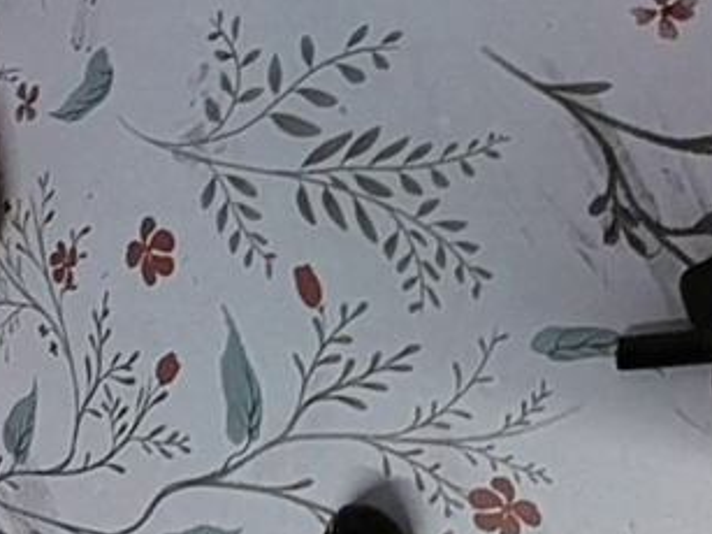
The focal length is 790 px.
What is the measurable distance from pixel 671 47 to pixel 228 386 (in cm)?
12.3

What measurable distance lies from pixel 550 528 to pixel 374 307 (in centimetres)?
5.7

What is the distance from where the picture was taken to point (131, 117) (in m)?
0.196

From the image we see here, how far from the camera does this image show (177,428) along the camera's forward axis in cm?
19.6

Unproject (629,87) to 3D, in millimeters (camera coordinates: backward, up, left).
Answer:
(-134, 32, -49)

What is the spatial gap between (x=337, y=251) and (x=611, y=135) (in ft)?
0.204

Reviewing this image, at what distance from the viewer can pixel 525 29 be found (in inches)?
5.63

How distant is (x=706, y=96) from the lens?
127 millimetres

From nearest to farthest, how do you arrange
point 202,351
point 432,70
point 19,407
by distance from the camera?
1. point 432,70
2. point 202,351
3. point 19,407

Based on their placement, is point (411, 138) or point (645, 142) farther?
point (411, 138)

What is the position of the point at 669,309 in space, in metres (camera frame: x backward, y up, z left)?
(-0.134, -0.008, -0.056)

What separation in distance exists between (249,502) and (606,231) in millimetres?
107

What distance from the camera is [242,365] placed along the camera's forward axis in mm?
183

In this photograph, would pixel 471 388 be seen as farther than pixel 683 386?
Yes

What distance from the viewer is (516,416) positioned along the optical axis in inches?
5.92

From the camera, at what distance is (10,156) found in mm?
224

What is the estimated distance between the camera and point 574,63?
13.9 cm

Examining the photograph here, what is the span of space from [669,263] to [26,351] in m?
0.183

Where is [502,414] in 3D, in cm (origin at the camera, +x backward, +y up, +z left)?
(-15.2, -2.9, -2.8)

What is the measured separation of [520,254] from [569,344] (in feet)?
0.064

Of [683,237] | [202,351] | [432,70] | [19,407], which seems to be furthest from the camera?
[19,407]

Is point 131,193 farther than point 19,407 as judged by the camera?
No

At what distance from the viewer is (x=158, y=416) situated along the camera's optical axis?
0.199 metres
